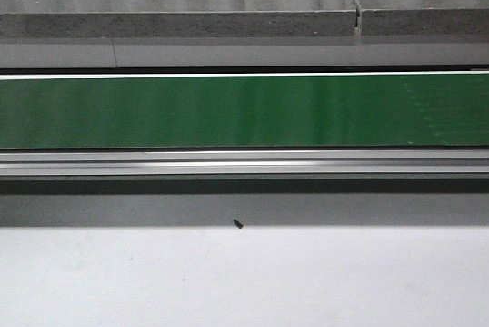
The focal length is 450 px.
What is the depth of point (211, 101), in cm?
41.8
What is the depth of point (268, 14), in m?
0.644
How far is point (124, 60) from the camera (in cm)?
69.9
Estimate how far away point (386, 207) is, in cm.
38.0
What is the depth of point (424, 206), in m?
0.381
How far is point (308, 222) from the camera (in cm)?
36.5
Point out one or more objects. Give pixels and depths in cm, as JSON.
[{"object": "grey stone bench", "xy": [415, 12], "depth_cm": 63.4}]
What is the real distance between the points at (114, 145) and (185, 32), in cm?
34.5
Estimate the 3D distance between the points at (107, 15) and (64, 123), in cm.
32.3
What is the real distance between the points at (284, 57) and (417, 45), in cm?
20.1
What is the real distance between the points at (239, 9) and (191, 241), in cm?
39.0
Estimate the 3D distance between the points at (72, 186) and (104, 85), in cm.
10.6
